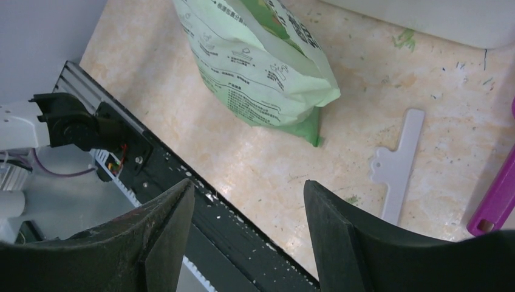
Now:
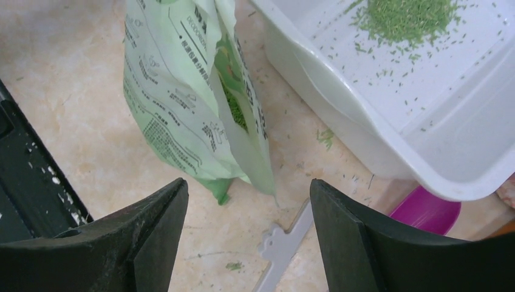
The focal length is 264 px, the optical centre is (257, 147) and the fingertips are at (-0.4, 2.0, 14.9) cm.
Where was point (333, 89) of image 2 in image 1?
out of view
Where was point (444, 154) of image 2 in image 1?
out of view
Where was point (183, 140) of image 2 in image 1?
[257, 95]
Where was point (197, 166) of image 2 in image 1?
[278, 114]
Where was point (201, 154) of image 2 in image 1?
[276, 100]
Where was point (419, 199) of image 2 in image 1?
out of view
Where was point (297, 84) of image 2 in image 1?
[351, 3]
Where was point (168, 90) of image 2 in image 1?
[228, 56]
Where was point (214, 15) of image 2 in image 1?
out of view
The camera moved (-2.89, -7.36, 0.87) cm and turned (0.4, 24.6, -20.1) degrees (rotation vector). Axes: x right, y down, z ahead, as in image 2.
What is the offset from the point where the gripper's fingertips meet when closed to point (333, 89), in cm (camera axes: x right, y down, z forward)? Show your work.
In image 1: out of view, so can't triangulate
Estimated depth ≈ 24.8 cm
Right of the camera = (x − centre x) × depth ÷ focal length = (333 − 257) × 24.8 ÷ 264 = 7.1 cm
Down from the camera = (y − centre y) × depth ÷ focal length = (89 − 147) × 24.8 ÷ 264 = -5.4 cm
Offset = (right, down, depth) − fingertips = (7.1, -5.4, 24.8) − (-0.4, 2.0, 14.9) = (7.5, -7.4, 9.9) cm
Would the fingertips close on that exact spot? no
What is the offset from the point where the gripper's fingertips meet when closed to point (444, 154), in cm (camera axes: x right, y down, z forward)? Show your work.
In image 1: out of view, so can't triangulate
Estimated depth ≈ 30.0 cm
Right of the camera ≈ 21.6 cm
Down from the camera ≈ 0.8 cm
Offset = (right, down, depth) − fingertips = (21.6, 0.8, 30.0) − (-0.4, 2.0, 14.9) = (22.0, -1.2, 15.1) cm
Would the fingertips close on that exact spot? no
